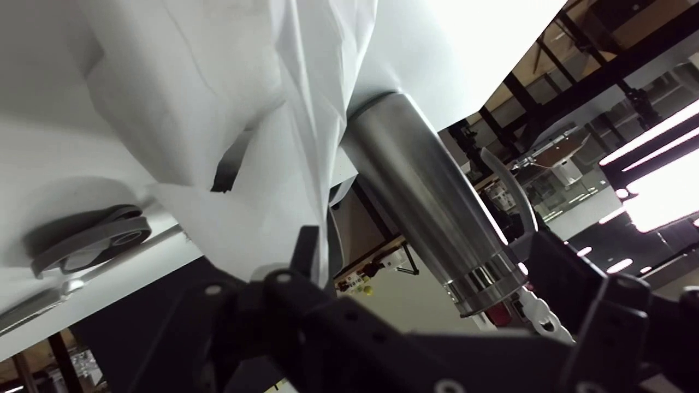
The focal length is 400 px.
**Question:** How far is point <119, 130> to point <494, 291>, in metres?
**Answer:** 0.326 m

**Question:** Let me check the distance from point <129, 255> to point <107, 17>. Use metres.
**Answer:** 0.256 m

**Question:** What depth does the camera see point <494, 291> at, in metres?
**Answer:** 0.371 m

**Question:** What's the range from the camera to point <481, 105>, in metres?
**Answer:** 0.674 m

